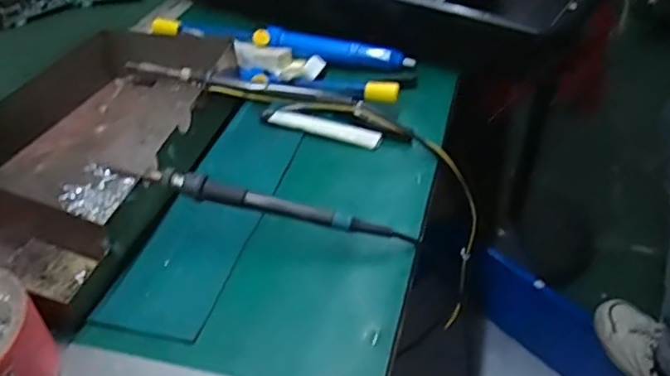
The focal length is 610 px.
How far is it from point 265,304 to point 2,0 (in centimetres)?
71.5

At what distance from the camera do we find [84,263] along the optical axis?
45.9 centimetres

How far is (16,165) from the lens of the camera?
571 millimetres

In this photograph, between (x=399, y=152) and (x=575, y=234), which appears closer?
(x=399, y=152)

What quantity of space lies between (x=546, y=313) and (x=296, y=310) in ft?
2.81

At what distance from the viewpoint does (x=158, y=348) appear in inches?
16.62

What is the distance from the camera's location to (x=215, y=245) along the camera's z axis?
1.609ft

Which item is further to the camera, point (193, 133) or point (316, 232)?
point (193, 133)

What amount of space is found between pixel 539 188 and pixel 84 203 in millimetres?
1143

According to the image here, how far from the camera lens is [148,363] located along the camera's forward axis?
1.353ft

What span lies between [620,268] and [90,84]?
122.6 cm

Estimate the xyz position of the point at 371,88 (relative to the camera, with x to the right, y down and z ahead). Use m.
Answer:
(0.037, -0.103, 0.631)

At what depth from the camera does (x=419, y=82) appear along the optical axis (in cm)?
68.1

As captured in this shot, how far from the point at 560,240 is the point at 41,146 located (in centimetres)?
118.9

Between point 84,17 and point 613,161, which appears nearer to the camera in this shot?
point 84,17

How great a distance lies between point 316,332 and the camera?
0.43 m

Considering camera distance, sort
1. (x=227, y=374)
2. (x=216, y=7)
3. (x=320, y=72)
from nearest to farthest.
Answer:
(x=227, y=374)
(x=320, y=72)
(x=216, y=7)

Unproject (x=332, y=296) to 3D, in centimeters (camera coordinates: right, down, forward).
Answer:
(-0.2, 8.0, 45.5)

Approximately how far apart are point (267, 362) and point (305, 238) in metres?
0.11

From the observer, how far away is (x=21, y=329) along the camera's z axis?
0.37 meters

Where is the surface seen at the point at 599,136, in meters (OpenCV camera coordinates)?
(0.713, -0.139, 1.651)

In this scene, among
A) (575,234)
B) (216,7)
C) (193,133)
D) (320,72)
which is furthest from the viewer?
(575,234)

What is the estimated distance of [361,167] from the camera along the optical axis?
57.9 cm
